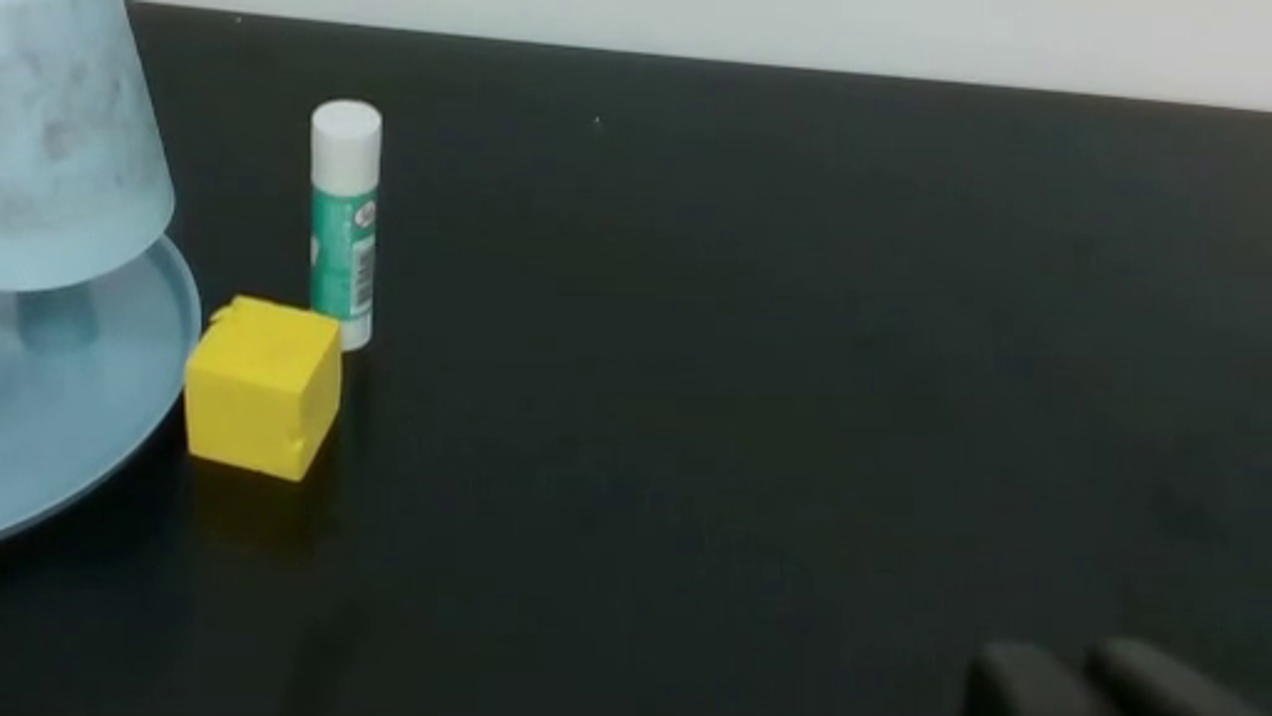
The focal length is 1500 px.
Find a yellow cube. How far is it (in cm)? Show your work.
Pixel: (264, 376)
Edges: (243, 465), (283, 306)
Size in pixels = √((283 - 243)² + (465 - 306)²) = 164 px
Real size ≈ 4.0 cm
Distance = focal length · real size / size in pixels = 1500 · 4.0 / 164 = 36.6 cm
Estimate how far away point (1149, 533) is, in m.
0.371
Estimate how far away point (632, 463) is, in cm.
37.6
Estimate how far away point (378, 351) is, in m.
0.400
